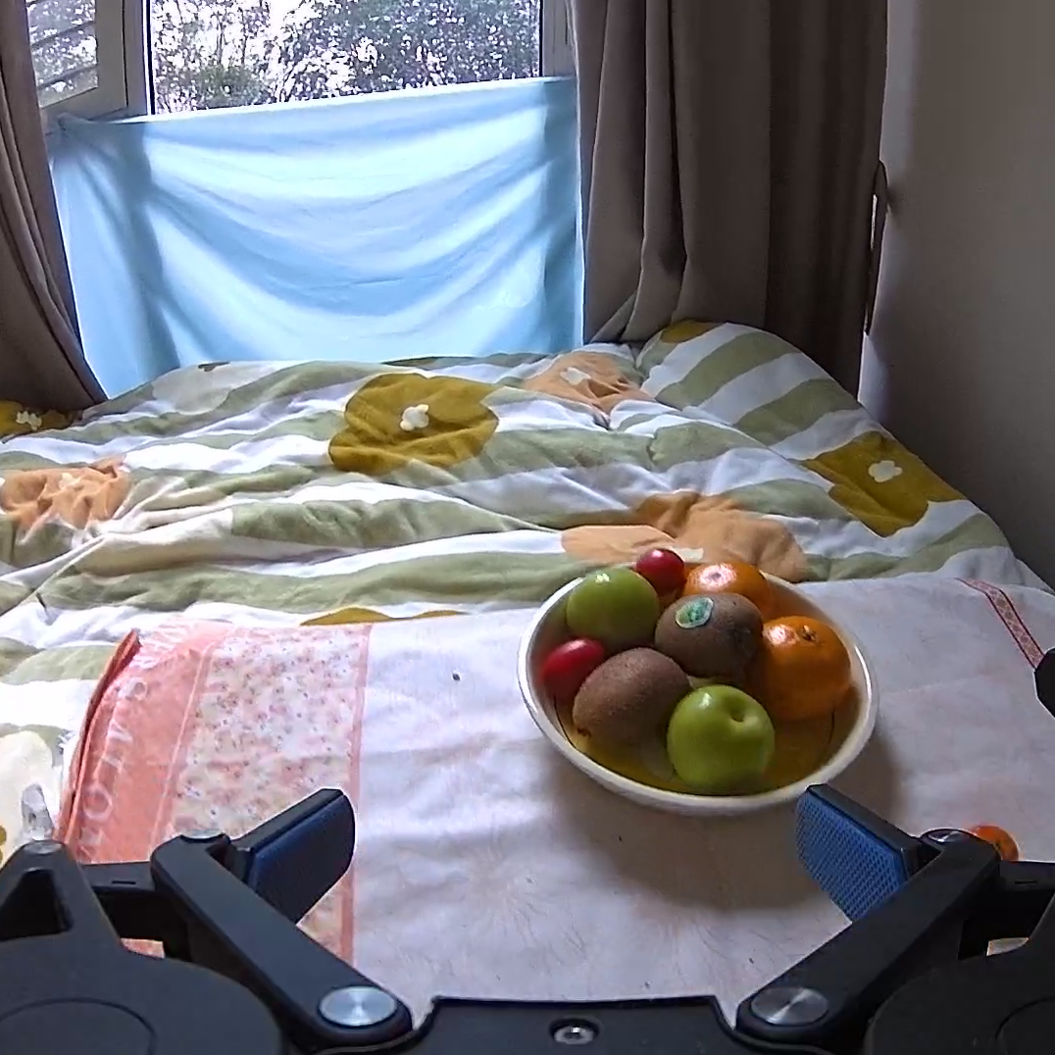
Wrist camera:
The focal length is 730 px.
Query: If the small red tomato at pixel (566, 669) marks the destination, how far should the green apple at pixel (719, 730) travel left/right, up/down and forward/back as the camera sees it?
Result: left by 72 mm, up by 26 mm, forward by 64 mm
Query: Does the green apple at pixel (719, 730) exceed the width that fits between gripper fingers opened to 100 mm? (Y/N)
Result: N
Query: For the plain kiwi at pixel (626, 700) to reach the location of the green apple at pixel (719, 730), what distances along the camera's left/right, up/down and forward/back are needed?
Result: right by 42 mm, down by 12 mm, back by 29 mm
Query: Consider the small red tomato at pixel (566, 669). Is the white bowl at pixel (849, 735) to its right or its left in the image?
Result: right
